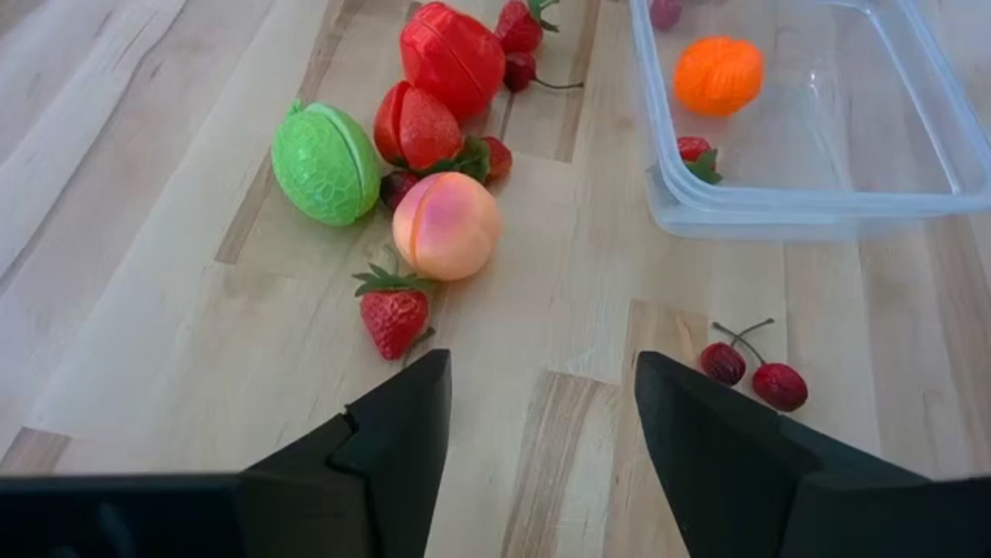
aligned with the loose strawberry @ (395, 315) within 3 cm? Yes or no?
no
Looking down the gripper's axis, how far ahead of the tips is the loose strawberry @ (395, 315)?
~116 mm
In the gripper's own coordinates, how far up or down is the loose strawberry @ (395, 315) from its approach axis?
down by 37 mm
